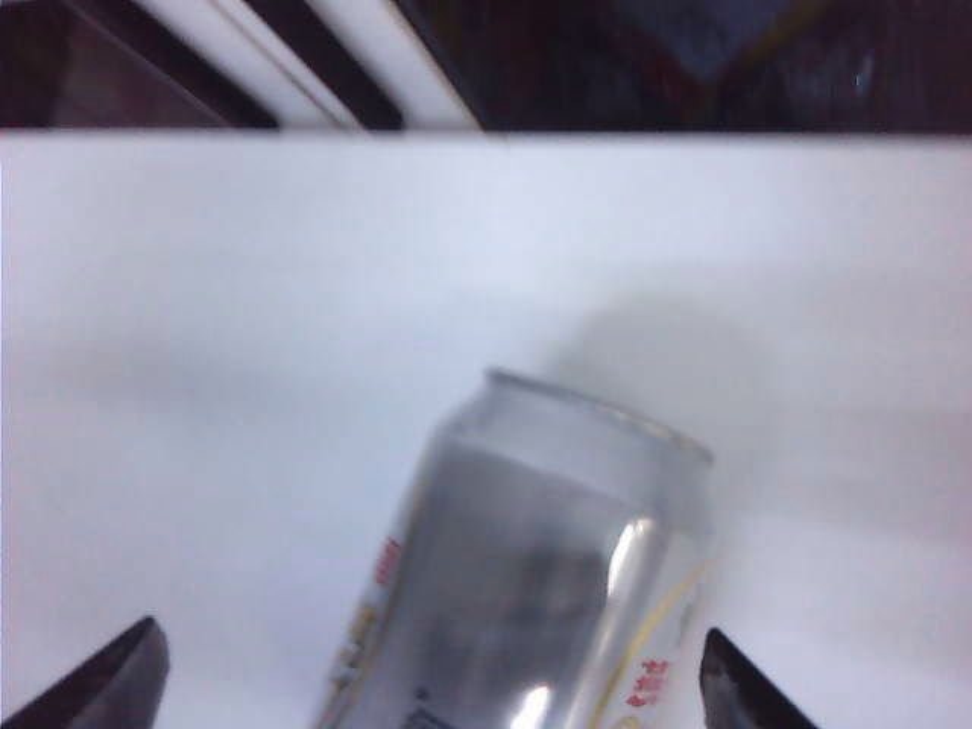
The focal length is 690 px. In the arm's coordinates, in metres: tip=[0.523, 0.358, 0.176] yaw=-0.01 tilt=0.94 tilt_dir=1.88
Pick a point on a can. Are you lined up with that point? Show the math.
Can: at (532, 591)
Going straight down, the gripper lands at: (506, 624)
Offset right in the picture: about 0.004 m
Offset up in the picture: about 0.005 m
Picture right, in the arm's axes = (cos(yaw), sin(yaw)) = (cos(-0.01), sin(-0.01)) = (1.000, -0.010)
Picture up, in the arm's axes = (-sin(yaw), cos(yaw)) = (0.010, 1.000)
Move = offset right * picture right + offset up * picture up = 0.004 * (1.000, -0.010) + 0.005 * (0.010, 1.000) = (0.004, 0.005) m
Target = tip + move = (0.523, 0.358) + (0.004, 0.005) = (0.527, 0.363) m
Length of the move = sqrt(0.004^2 + 0.005^2) = 0.006 m
Lined up (within 0.02 m)? 0.006 < 0.02, so yes
